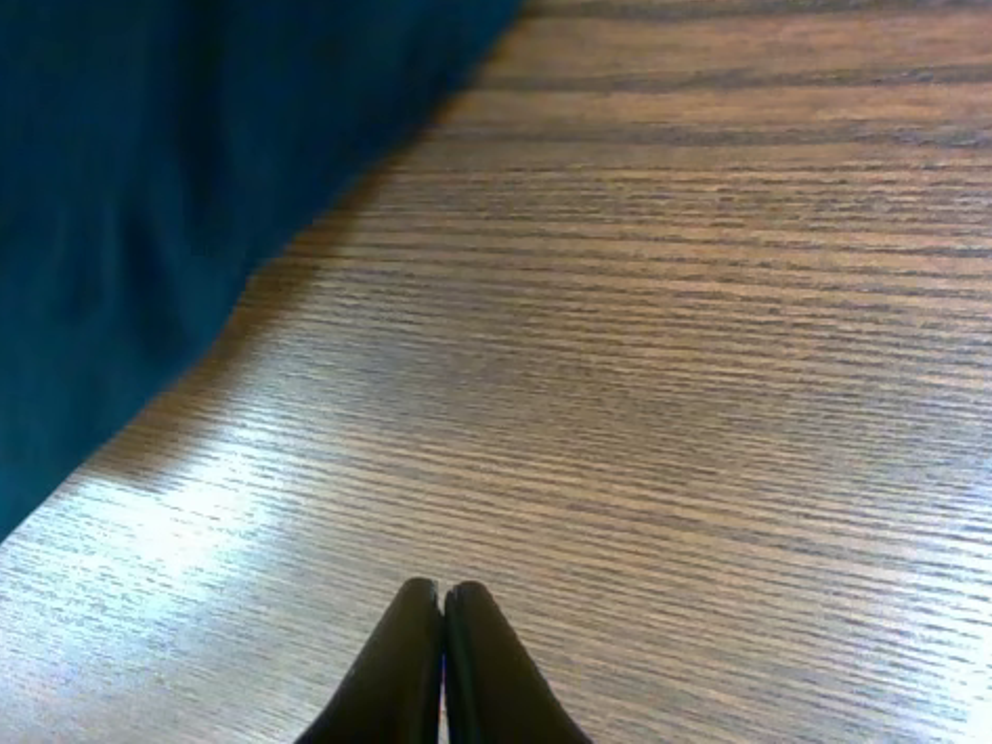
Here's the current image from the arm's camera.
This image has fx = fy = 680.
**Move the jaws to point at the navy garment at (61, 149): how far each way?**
8.5 cm left and 5.2 cm up

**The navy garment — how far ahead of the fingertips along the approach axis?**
~8.4 cm

